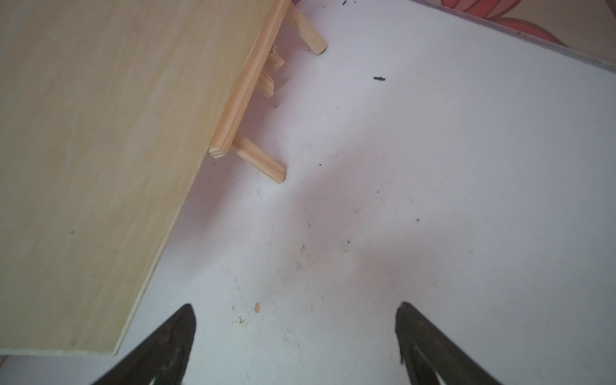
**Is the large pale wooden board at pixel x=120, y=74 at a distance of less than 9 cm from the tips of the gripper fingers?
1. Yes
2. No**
2. No

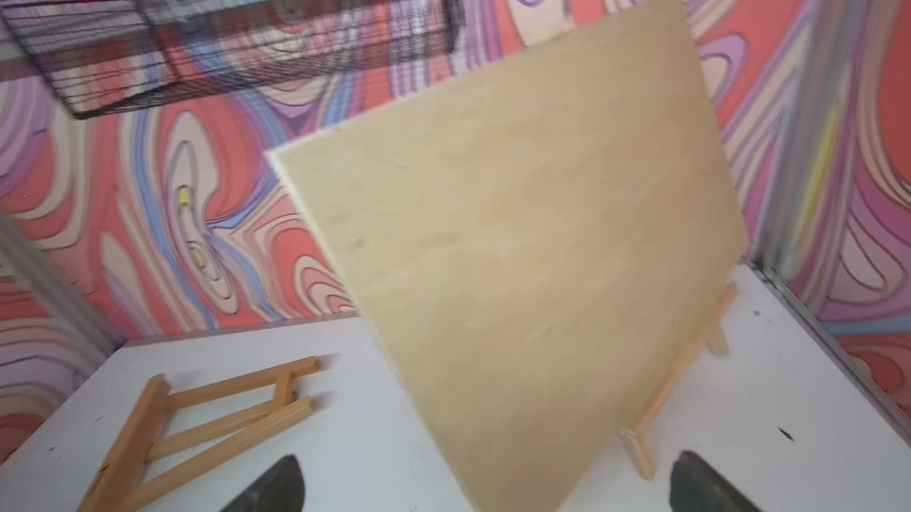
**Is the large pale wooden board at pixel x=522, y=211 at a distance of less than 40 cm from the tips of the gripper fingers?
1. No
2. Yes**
2. Yes

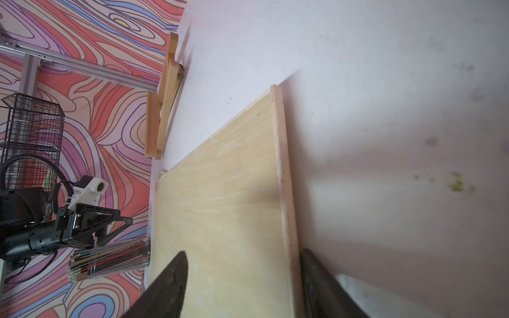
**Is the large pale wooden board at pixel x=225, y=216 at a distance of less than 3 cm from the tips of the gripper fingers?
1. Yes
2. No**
2. No

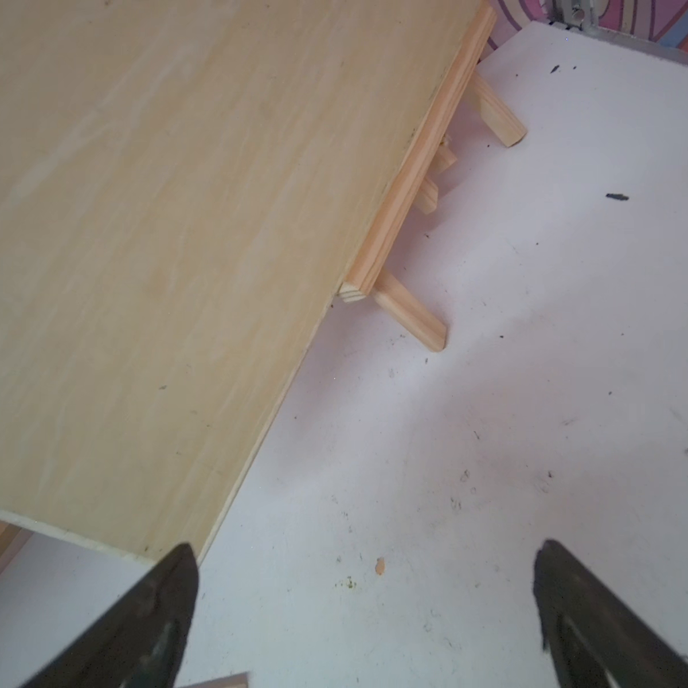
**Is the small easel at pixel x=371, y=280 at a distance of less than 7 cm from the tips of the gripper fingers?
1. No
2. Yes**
1. No

